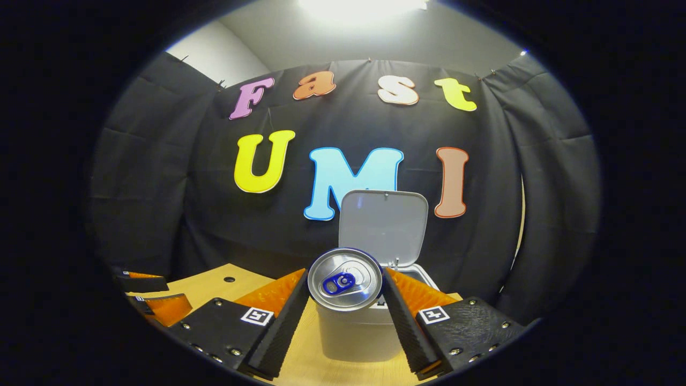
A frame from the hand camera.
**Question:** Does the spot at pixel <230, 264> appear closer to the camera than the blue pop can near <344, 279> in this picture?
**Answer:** no

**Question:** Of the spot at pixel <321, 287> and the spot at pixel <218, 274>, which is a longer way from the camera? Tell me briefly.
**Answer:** The spot at pixel <218, 274>.

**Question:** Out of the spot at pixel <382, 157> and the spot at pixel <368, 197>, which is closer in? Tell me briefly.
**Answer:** The spot at pixel <368, 197>, by the look of it.

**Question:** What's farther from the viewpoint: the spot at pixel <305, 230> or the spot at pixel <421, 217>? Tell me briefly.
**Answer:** That's the spot at pixel <305, 230>.

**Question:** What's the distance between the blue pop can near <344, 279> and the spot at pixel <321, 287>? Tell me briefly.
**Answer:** Somewhere around 2.2 centimeters.

